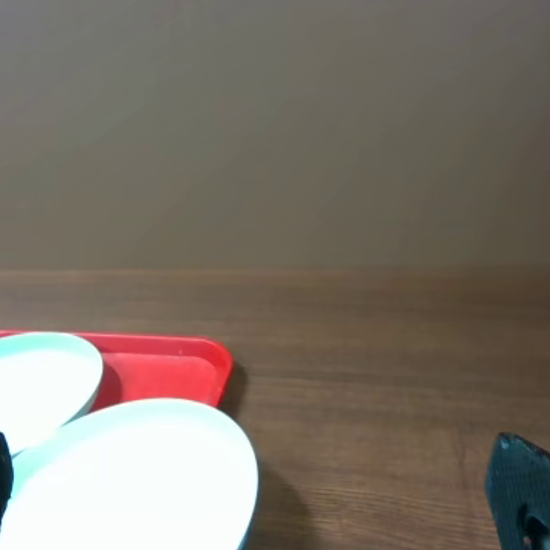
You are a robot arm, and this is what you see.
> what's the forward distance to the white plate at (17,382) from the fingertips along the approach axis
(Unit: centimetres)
The white plate at (17,382): 29.3 cm.
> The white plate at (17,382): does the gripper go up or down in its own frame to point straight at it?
You'd move down.
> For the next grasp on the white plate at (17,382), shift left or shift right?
Should be left.
